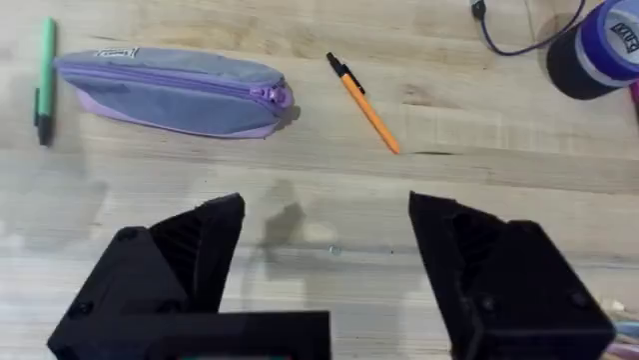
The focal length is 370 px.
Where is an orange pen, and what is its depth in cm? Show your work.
Location: (353, 86)
Edges: (329, 53), (398, 150)
Size in pixels = √((398 - 329)² + (150 - 53)²) = 119 px
Physical size ≈ 14.2 cm
Distance from the camera = focal length · physical size / size in pixels = 370 · 14.2 / 119 = 44.2 cm
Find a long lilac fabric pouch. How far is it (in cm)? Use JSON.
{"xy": [187, 91], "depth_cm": 33.4}
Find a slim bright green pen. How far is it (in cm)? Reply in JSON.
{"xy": [45, 93], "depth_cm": 39.7}
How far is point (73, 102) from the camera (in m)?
0.407
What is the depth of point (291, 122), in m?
0.429
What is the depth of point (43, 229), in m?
0.389
